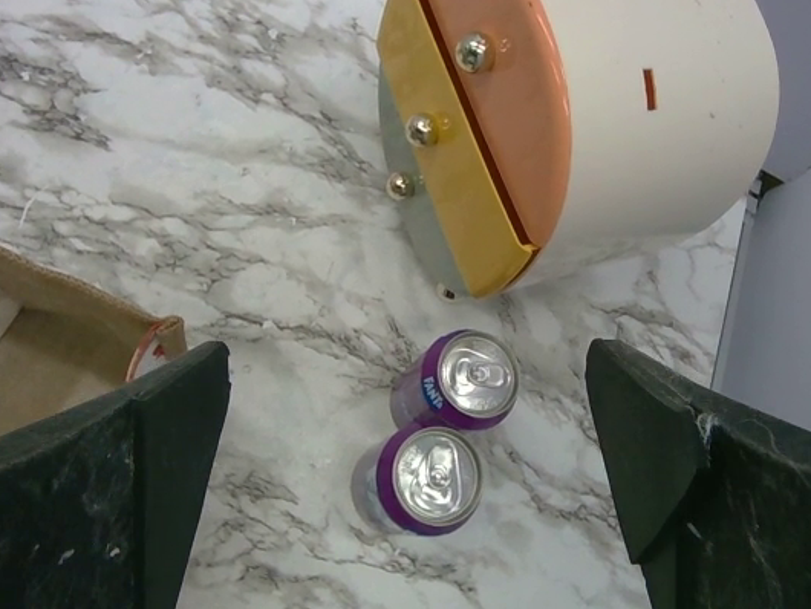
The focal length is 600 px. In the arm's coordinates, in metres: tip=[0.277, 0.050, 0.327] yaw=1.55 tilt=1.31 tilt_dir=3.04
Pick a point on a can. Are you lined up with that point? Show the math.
Can: pixel (461, 386)
Where the gripper would land if it went straight down: (296, 475)
Offset right in the picture: about 0.084 m
Offset up in the picture: about 0.043 m
Picture right, in the arm's axes = (cos(yaw), sin(yaw)) = (cos(1.55), sin(1.55)) = (0.021, 1.000)
Picture up, in the arm's axes = (-sin(yaw), cos(yaw)) = (-1.000, 0.021)
Move = offset right * picture right + offset up * picture up = 0.084 * (0.021, 1.000) + 0.043 * (-1.000, 0.021) = (-0.041, 0.085) m
Goal = tip + move = (0.277, 0.050) + (-0.041, 0.085) = (0.236, 0.135) m
Length of the move = sqrt((-0.041)^2 + 0.085^2) = 0.094 m
Lined up (within 0.02 m)? 0.094 >= 0.02, so no
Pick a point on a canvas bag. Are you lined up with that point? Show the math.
Canvas bag: pixel (40, 341)
Where the gripper would land if it went straight down: (296, 475)
Offset right in the picture: about -0.179 m
Offset up in the picture: about 0.083 m
Picture right, in the arm's axes = (cos(yaw), sin(yaw)) = (cos(1.55), sin(1.55)) = (0.021, 1.000)
Picture up, in the arm's axes = (-sin(yaw), cos(yaw)) = (-1.000, 0.021)
Move = offset right * picture right + offset up * picture up = -0.179 * (0.021, 1.000) + 0.083 * (-1.000, 0.021) = (-0.087, -0.177) m
Goal = tip + move = (0.277, 0.050) + (-0.087, -0.177) = (0.190, -0.127) m
Length of the move = sqrt((-0.087)^2 + (-0.177)^2) = 0.197 m
Lined up (within 0.02 m)? 0.197 >= 0.02, so no
